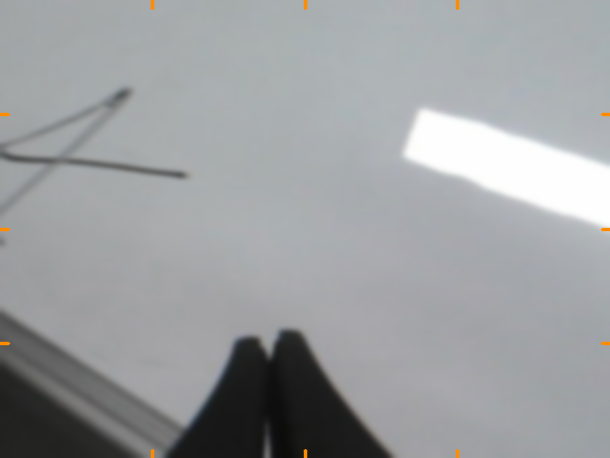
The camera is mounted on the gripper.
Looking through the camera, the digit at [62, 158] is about 32.2 cm away.
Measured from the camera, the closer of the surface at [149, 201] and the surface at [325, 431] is the surface at [325, 431].
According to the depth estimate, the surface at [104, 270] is 30.2 cm from the camera.
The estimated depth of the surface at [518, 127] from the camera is 30.2 cm.
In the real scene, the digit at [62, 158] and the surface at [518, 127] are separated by 21.7 cm, point to point.
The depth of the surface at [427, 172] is 30.0 cm.
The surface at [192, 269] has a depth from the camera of 29.7 cm.
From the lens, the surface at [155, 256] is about 30.1 cm away.
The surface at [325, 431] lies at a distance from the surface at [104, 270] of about 23.9 cm.
